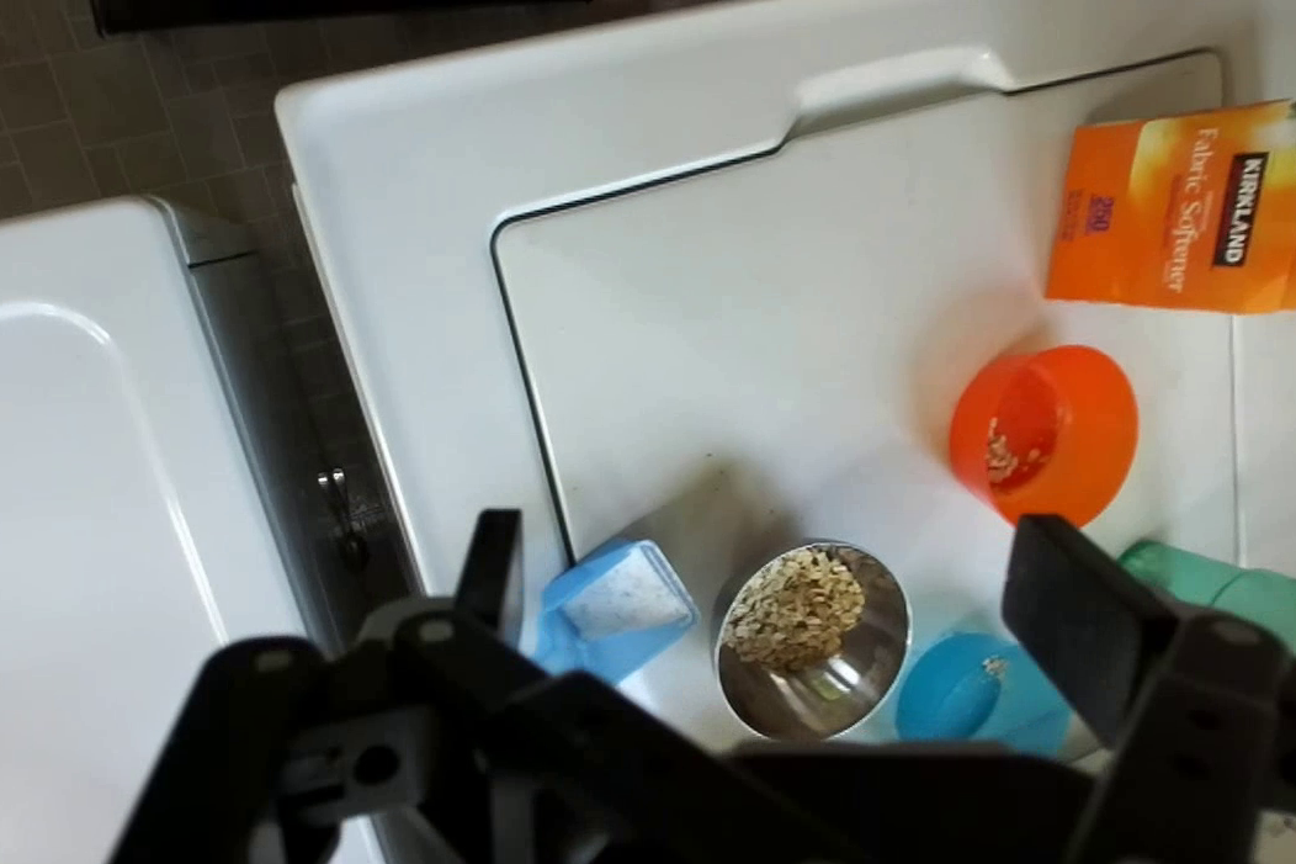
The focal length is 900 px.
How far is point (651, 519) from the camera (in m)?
0.531
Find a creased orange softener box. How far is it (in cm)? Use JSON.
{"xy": [1216, 205], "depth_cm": 47.0}
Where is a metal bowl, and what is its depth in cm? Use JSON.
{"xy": [806, 704], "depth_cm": 52.8}
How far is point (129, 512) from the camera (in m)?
0.440
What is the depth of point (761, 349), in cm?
52.9
